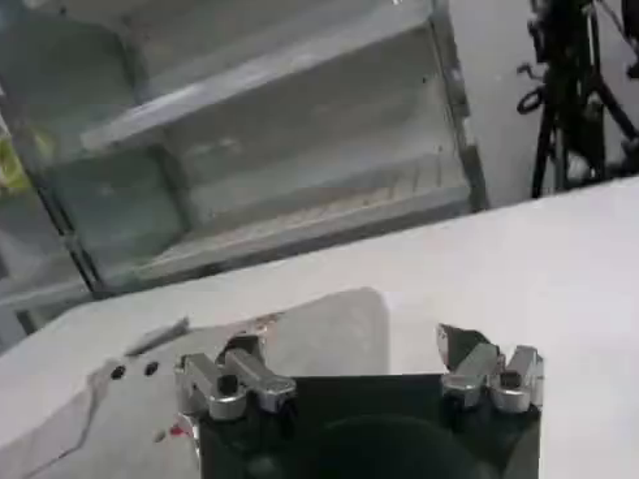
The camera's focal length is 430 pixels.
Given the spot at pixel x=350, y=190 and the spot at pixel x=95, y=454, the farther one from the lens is the spot at pixel x=350, y=190.
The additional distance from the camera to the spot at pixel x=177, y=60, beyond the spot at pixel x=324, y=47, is 19 inches.
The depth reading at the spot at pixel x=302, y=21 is 49 inches.
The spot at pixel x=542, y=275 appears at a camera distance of 14 inches.
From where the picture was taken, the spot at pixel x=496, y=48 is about 49 inches away.
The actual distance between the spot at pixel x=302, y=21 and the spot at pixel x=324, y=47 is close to 17 inches.
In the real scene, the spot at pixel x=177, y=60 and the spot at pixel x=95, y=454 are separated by 51 inches, point to point.
